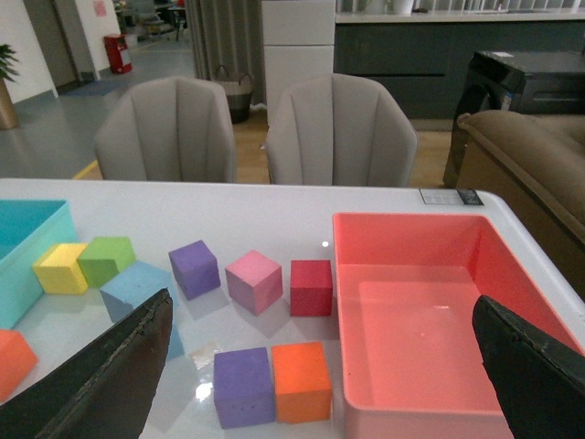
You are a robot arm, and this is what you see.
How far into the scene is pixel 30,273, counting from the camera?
22.0 inches
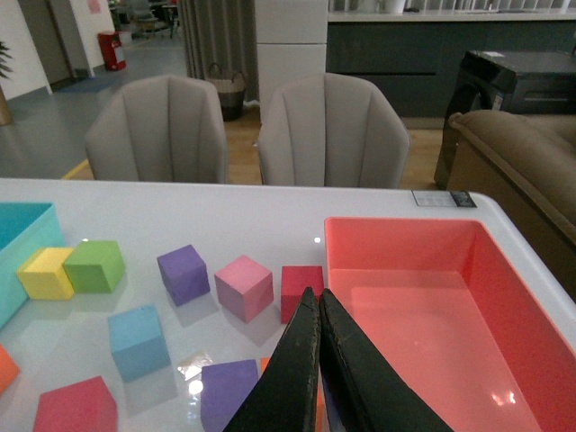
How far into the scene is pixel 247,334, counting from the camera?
20.3 inches
